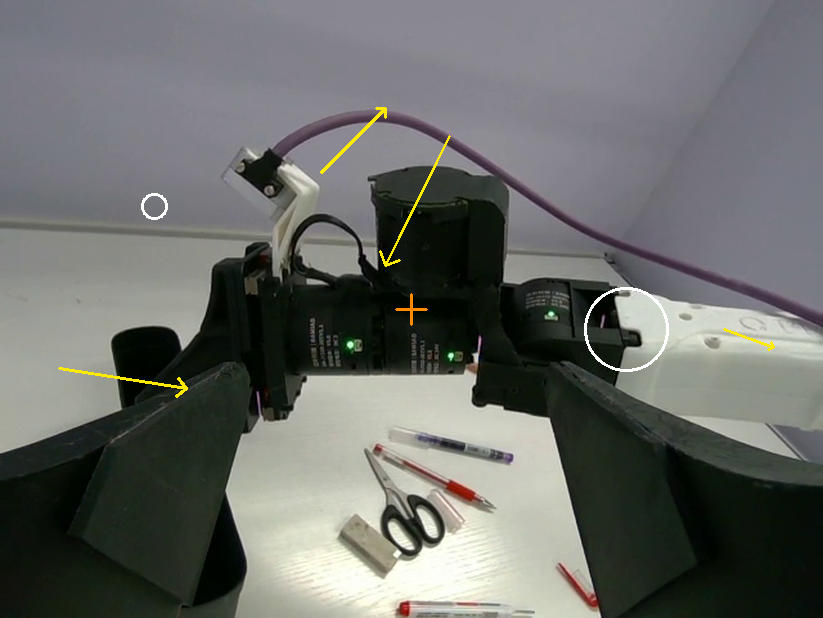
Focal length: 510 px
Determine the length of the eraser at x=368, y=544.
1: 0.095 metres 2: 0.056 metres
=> 2
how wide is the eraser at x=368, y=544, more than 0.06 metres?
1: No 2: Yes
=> 1
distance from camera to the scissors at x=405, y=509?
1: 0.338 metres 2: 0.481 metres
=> 2
